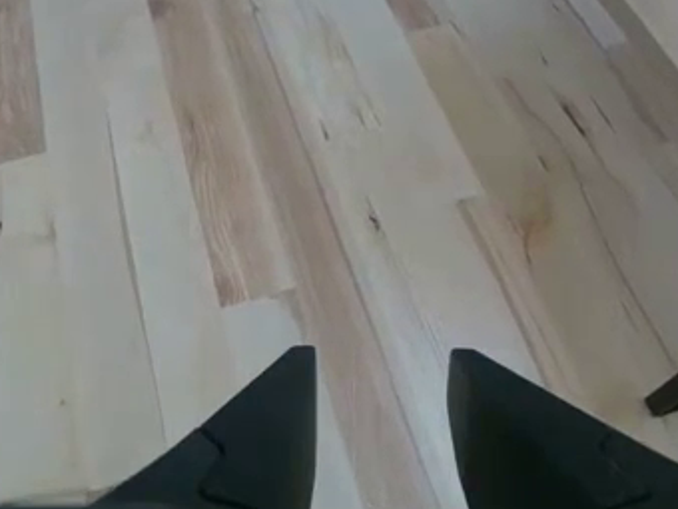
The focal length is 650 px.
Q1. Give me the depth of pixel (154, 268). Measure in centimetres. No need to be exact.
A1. 38

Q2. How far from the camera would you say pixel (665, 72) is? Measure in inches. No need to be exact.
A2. 11

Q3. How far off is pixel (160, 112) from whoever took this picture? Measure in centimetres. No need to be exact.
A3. 44

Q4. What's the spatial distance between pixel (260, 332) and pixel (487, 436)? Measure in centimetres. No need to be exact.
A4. 28

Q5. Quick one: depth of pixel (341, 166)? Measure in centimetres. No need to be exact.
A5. 42

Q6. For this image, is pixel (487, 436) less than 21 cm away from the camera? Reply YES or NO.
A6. YES

